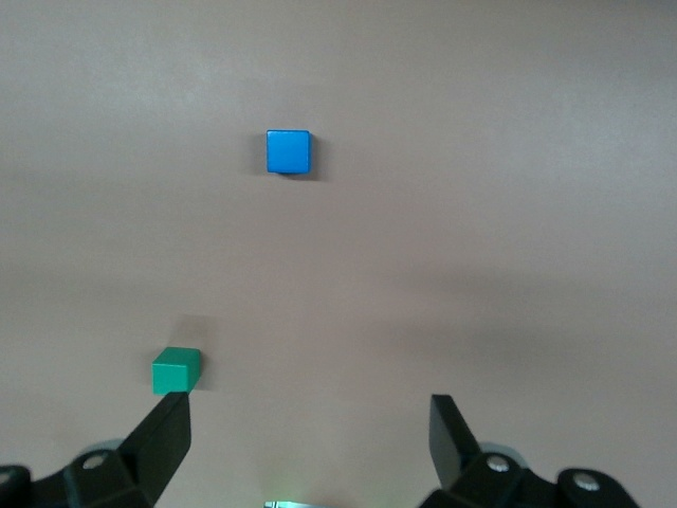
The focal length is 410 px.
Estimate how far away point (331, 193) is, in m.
0.546
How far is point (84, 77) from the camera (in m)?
0.509
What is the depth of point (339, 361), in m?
0.602
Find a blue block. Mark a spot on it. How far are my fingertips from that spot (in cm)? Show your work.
Where the fingertips would meet: pixel (314, 404), depth ~ 16.4 cm
Blue block: pixel (288, 145), depth ~ 50.4 cm
Ahead = object depth - fingertip depth = 50.4 - 16.4 = 34.0 cm
Right of the fingertips ~ -5.4 cm
Down from the fingertips ~ -19.5 cm
Distance = sqrt(ahead**2 + right**2 + down**2) = sqrt(34.0**2 + (-5.4)**2 + (-19.5)**2) = 39.6 cm
